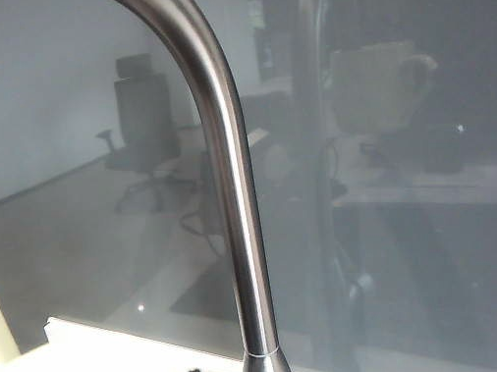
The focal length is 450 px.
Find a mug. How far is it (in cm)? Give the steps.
Pixel: (381, 82)
Edges: (383, 43), (383, 132)
Size in pixels = 132 - 43 = 89 px
True size ~ 5.2 cm
Distance from the camera = focal length * true size / size in pixels = 450 * 5.2 / 89 = 26.3 cm
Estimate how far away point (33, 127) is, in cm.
43.2
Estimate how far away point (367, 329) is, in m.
0.345
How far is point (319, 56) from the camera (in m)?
0.279
